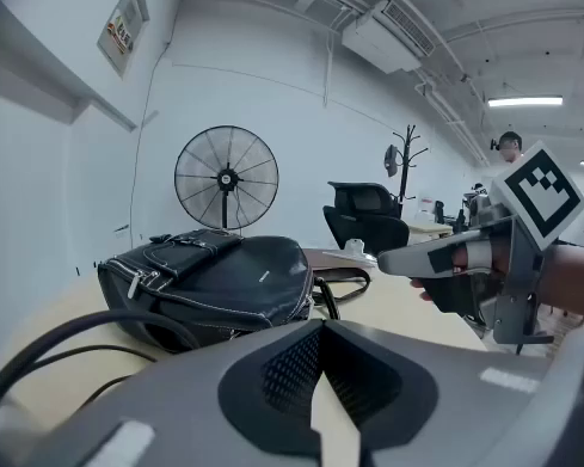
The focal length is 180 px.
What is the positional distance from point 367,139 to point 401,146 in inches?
30.63

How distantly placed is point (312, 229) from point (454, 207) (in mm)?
4384

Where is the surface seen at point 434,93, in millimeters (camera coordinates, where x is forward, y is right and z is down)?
(1779, 2050, -2153)

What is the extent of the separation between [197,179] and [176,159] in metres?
0.372

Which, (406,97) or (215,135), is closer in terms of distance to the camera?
(215,135)

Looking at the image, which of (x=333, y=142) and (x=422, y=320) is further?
(x=333, y=142)

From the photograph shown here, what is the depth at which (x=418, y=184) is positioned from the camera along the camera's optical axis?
268.4cm

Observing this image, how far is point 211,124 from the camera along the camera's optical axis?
1393 mm

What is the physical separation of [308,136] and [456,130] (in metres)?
3.510

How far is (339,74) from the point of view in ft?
5.652

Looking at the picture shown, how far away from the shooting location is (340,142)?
1938mm

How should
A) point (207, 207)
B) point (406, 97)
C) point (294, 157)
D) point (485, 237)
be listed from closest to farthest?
point (485, 237), point (207, 207), point (294, 157), point (406, 97)

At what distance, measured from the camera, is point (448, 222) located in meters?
3.128

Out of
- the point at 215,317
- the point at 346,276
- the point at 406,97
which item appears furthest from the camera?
the point at 406,97

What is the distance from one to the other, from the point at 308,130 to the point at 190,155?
120.8cm

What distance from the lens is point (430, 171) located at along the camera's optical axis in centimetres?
279.5

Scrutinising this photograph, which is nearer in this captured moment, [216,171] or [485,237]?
[485,237]

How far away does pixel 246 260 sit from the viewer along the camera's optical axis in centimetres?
31.4

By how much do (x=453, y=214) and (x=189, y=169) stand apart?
5.546 metres

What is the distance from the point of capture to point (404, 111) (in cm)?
222.8

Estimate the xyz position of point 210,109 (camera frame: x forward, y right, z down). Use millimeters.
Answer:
(1354, -736, -1072)

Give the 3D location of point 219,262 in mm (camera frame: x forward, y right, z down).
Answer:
(295, -123, 48)

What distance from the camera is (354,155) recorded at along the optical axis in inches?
80.50
